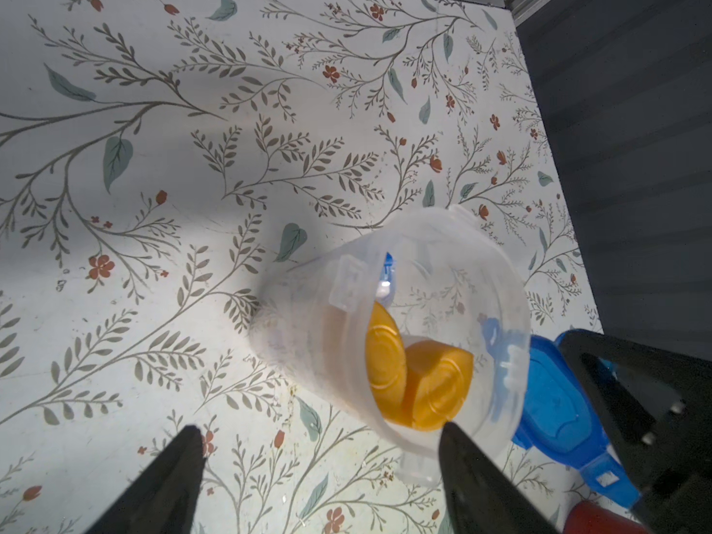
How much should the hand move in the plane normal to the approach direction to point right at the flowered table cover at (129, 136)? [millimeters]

113 to the left / 60 up

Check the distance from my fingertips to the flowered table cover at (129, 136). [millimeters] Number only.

194

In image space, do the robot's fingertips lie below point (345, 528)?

no

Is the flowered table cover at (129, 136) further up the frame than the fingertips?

yes

